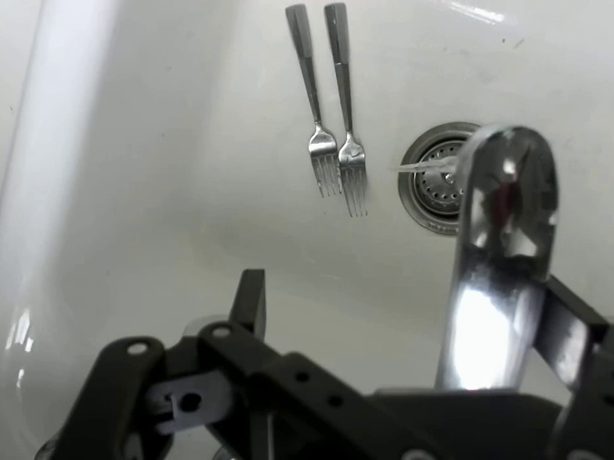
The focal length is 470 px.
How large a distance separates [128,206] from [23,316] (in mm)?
116

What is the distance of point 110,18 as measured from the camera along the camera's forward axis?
0.293 m

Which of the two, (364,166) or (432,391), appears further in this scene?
(364,166)

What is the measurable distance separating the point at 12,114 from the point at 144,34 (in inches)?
4.08

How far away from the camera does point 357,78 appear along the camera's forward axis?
47.0cm

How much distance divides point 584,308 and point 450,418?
0.065 meters

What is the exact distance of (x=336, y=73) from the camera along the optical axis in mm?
469

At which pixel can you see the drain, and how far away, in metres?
[435,186], 0.483 metres

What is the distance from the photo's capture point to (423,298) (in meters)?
0.491

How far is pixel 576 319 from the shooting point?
4.97 inches

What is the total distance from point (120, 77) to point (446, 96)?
302 mm

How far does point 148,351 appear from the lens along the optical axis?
4.18 inches

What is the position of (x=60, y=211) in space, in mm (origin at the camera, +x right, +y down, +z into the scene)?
(-164, -12, 311)

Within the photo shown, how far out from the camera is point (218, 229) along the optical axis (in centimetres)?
48.9

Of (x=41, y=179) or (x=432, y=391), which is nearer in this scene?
(x=432, y=391)

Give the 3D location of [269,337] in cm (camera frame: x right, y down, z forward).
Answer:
(-4.0, 11.3, 49.5)

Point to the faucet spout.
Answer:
(498, 255)

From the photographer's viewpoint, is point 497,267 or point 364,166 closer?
point 497,267

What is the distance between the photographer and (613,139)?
0.452 m
